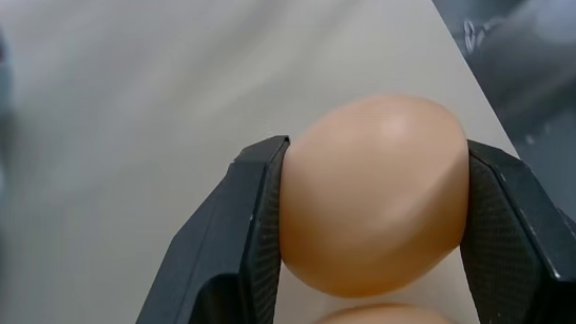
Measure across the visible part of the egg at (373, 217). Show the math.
Physical span ≈ 4.1 cm
Edges: (373, 97), (373, 294)
Span in pixels = 294 − 97 = 197 px
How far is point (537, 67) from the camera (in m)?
0.297
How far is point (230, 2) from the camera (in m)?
0.181
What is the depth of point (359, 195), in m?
0.078
